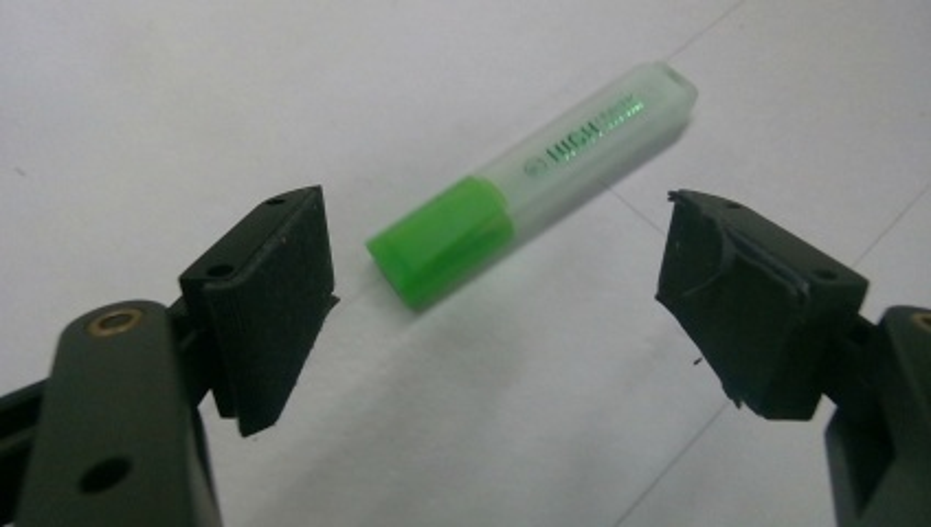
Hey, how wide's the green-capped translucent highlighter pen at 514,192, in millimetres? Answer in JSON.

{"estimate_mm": 25}

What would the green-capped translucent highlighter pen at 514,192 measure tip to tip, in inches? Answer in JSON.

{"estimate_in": 4.6}

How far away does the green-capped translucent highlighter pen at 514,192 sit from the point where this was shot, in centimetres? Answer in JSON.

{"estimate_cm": 14.4}

